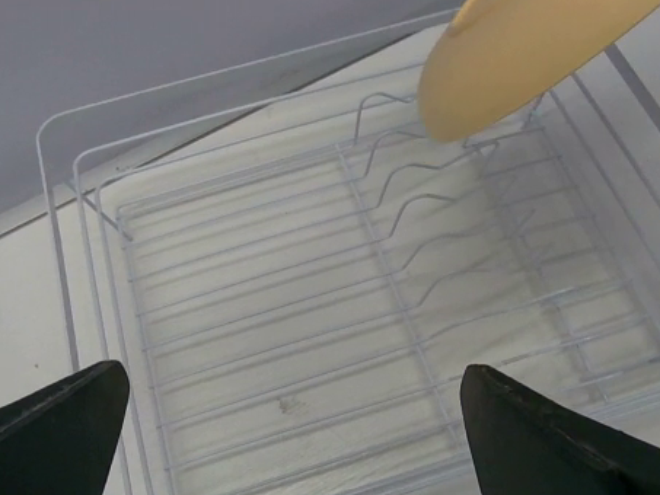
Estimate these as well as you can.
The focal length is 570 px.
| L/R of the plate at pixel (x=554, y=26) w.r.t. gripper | right |
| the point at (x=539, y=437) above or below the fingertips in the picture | below |
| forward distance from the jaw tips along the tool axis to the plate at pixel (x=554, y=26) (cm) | 11.8 |
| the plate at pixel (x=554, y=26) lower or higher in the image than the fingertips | higher |
